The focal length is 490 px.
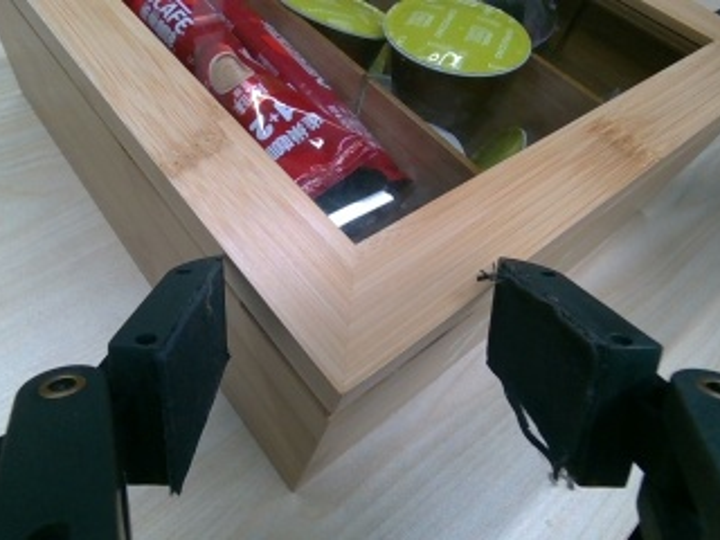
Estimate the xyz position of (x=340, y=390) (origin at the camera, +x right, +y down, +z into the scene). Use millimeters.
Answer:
(-4, 21, 86)

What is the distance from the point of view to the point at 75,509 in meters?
0.04

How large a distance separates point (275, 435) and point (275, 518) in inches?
1.35

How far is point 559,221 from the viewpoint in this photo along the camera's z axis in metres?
0.12

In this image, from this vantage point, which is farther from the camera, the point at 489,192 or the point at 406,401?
the point at 406,401

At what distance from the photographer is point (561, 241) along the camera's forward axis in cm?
13.0

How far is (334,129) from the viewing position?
13.9cm

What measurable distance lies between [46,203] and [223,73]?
11.1cm

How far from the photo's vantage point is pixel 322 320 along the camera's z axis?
0.09 metres

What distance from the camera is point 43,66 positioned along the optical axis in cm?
16.0

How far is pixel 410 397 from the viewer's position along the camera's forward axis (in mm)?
178

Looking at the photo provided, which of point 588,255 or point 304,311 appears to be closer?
point 304,311

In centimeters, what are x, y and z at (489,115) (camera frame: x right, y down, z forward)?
(5.1, -6.2, 20.0)

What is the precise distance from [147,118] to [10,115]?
0.16m

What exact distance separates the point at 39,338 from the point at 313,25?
5.83 inches

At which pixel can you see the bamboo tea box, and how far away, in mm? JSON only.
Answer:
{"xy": [383, 280], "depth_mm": 101}

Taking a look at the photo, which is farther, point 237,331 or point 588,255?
point 588,255

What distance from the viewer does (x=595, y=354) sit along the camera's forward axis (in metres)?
0.07
